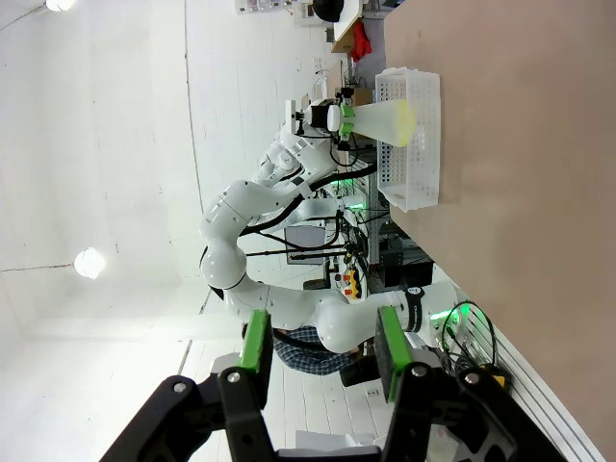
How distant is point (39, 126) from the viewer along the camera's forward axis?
3881mm

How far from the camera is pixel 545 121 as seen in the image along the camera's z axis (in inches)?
13.37

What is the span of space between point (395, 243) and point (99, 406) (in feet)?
9.69

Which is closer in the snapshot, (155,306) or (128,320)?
(128,320)

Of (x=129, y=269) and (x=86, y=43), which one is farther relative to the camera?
(x=129, y=269)

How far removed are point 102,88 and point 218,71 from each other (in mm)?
1662

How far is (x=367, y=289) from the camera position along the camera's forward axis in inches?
79.38

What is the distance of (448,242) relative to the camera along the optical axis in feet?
2.17

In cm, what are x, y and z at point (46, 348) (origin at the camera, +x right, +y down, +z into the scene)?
(-318.7, 137.5, 322.5)

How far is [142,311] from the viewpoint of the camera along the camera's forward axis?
13.514 ft

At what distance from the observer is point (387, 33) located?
0.83 metres

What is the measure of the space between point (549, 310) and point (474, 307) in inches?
17.97

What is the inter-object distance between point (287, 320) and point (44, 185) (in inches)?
202.82

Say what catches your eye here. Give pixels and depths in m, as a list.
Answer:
- basket (415,145): 0.642 m

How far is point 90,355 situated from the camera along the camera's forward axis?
126.99 inches

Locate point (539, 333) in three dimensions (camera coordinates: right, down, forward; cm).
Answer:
(30.6, 13.0, 38.1)

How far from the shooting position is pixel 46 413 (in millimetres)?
2323
